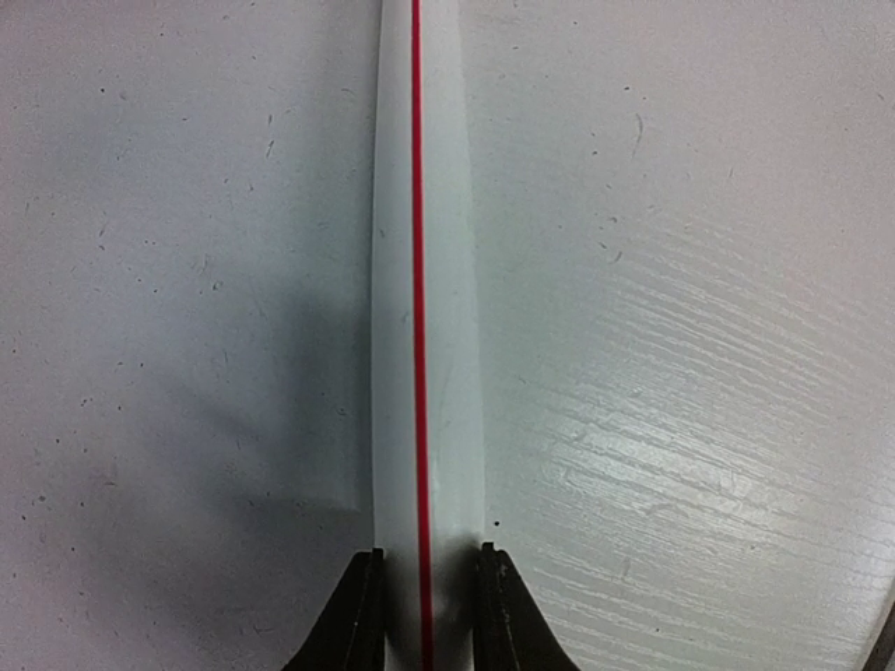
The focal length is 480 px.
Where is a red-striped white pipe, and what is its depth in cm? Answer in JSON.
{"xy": [427, 387], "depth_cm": 12.0}
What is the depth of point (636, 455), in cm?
11.0
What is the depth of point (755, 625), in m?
0.10
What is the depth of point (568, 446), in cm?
11.3
